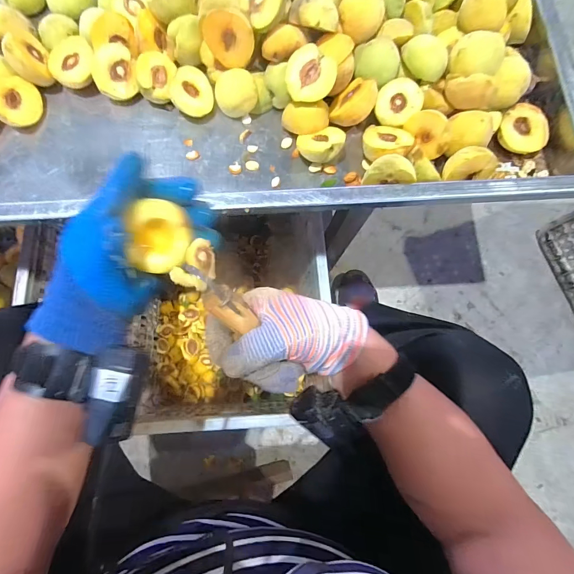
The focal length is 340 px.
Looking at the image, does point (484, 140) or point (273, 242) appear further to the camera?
point (273, 242)

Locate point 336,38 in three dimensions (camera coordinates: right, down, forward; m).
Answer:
(0.058, -0.303, 0.433)

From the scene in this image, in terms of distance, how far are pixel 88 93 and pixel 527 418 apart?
64.5 cm

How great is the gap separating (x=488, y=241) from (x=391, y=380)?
2.531 feet

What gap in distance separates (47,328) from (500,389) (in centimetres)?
39.2

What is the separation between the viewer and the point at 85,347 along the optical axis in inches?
9.50

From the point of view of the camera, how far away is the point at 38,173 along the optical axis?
42.4 cm

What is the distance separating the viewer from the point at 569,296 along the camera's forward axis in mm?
868

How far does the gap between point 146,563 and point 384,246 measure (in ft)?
2.41

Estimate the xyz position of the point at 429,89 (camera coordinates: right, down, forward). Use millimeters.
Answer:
(177, -249, 454)

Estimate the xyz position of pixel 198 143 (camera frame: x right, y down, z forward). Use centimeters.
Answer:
(-12.0, -19.0, 45.0)

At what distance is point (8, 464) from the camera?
8.29 inches

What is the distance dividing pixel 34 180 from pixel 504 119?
61.0 centimetres

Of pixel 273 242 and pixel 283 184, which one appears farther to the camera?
pixel 273 242

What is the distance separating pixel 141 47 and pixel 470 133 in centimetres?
43.2

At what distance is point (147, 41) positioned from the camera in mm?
439

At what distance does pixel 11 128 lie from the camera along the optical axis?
1.437 ft

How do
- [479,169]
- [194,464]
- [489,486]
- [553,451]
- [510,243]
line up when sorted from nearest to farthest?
[489,486] < [479,169] < [194,464] < [553,451] < [510,243]

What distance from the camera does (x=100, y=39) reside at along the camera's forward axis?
1.428 ft

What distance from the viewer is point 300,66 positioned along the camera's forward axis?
419 millimetres

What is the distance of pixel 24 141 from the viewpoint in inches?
17.14

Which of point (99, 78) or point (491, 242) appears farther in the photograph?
point (491, 242)

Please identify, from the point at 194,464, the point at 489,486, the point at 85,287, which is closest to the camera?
the point at 85,287
